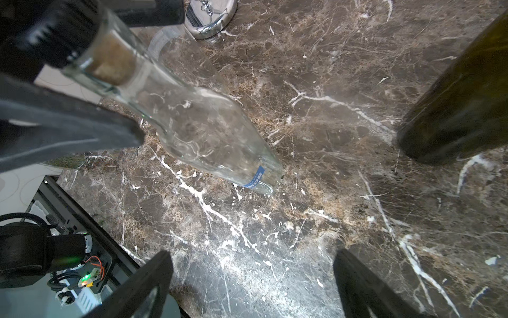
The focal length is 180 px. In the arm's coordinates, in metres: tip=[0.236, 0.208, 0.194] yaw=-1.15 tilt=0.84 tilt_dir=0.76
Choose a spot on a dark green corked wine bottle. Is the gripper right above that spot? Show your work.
Dark green corked wine bottle: pixel (456, 123)
Going straight down, the gripper lands at: (298, 235)
Error right in the image ≈ 0.153 m
Error up in the image ≈ 0.096 m
Image right, in the arm's axes = (cos(yaw), sin(yaw)) = (cos(-1.15), sin(-1.15)) = (0.408, -0.913)
Image up, in the arm's axes = (-sin(yaw), cos(yaw)) = (0.913, 0.408)
Move = error right * image right + error up * image up = 0.153 * (0.408, -0.913) + 0.096 * (0.913, 0.408) = (0.150, -0.101) m
Goal = tip + move = (0.236, 0.208) + (0.150, -0.101) = (0.386, 0.107) m
Length of the move = sqrt(0.150^2 + (-0.101)^2) = 0.181 m
Lined up (within 0.02 m)? 0.181 >= 0.02, so no
